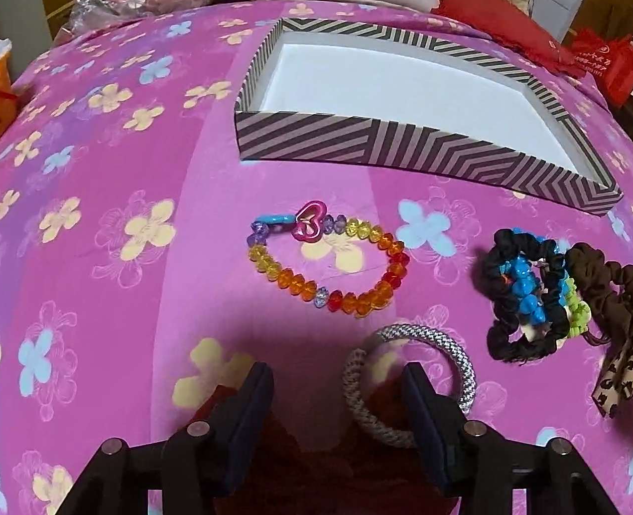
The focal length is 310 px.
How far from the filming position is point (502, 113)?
26.2 centimetres

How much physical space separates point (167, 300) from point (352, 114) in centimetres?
18.5

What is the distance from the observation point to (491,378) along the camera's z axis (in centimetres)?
12.5

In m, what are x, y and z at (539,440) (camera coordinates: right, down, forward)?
(0.116, 0.092, 0.106)

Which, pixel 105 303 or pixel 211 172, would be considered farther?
pixel 211 172

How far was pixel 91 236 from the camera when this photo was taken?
15.5 cm

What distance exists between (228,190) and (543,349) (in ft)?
0.639

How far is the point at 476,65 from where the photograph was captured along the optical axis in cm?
29.5

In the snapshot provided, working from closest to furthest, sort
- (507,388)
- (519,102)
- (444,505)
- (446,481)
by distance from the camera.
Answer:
1. (446,481)
2. (444,505)
3. (507,388)
4. (519,102)

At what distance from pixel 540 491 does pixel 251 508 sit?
0.102 meters

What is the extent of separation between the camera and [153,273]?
0.145 m

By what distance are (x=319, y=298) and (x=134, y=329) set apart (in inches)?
3.69

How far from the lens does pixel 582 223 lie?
19.3cm

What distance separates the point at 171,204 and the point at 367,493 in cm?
18.1

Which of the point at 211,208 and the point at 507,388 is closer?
the point at 507,388

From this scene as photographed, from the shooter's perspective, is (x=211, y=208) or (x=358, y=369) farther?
(x=211, y=208)

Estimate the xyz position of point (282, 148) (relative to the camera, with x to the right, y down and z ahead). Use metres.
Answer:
(-0.021, -0.067, 0.179)

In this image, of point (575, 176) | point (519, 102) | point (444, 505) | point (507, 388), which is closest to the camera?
point (444, 505)

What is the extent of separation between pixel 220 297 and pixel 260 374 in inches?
2.02

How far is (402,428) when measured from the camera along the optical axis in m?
0.107

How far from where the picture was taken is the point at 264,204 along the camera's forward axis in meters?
0.170

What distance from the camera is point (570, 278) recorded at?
14.6cm

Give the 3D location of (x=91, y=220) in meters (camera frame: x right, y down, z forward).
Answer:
(-0.149, -0.029, 0.162)
